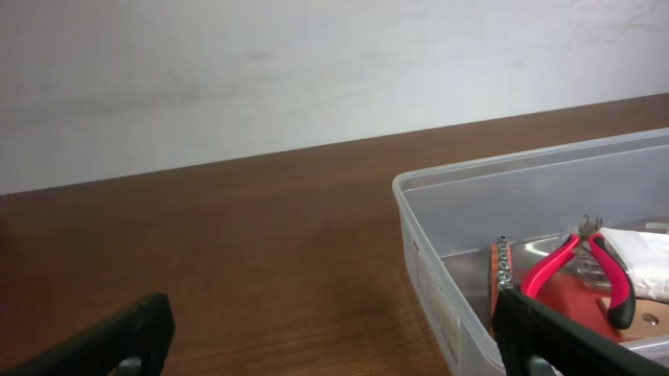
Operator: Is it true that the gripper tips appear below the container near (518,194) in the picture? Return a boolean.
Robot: True.
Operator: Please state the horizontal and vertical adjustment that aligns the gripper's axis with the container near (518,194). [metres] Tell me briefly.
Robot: Move the gripper 0.171m to the right and 0.072m down.
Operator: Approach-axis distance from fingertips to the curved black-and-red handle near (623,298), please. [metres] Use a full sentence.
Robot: The approach-axis offset between the TCP and the curved black-and-red handle near (623,298) is 0.107m.
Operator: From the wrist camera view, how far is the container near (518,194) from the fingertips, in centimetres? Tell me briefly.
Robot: The container near (518,194) lies roughly 28.1cm from the fingertips.
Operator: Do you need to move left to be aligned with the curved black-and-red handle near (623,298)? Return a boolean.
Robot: false
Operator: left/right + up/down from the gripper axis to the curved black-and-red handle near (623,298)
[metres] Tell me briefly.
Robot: Shift 0.201m to the right and 0.099m down.
